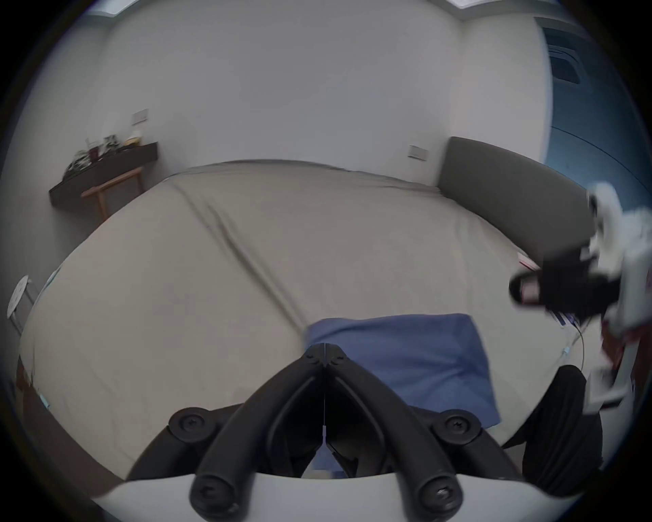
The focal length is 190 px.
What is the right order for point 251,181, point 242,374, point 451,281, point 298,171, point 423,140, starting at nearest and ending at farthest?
point 242,374 → point 451,281 → point 251,181 → point 298,171 → point 423,140

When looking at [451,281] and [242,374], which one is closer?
[242,374]

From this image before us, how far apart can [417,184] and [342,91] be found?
0.906 meters

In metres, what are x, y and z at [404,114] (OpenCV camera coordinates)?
(0.579, -1.090, 1.083)

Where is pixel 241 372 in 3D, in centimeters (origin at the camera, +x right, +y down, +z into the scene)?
(-9.9, 12.8, 18.8)

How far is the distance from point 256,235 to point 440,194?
143.5cm

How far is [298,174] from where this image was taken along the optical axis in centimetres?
95.8

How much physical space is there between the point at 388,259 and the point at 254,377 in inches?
13.65

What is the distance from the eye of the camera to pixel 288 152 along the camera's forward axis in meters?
1.179

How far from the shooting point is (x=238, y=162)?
1.145 meters

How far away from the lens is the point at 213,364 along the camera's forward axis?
186mm

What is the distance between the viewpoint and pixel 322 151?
1.210m

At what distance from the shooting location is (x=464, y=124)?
1.022 meters

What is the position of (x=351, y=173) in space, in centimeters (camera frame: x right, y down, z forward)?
(16.7, -58.4, 119.1)

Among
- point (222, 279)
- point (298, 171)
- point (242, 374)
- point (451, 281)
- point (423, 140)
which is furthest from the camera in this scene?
point (423, 140)

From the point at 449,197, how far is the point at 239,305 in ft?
5.309

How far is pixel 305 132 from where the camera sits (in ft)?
3.643

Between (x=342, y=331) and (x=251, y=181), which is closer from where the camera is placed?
(x=342, y=331)

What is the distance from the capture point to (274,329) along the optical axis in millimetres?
243

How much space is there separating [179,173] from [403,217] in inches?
52.16

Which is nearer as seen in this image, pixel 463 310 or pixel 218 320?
pixel 218 320

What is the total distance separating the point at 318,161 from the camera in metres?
1.253

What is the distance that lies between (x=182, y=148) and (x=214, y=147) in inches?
10.32
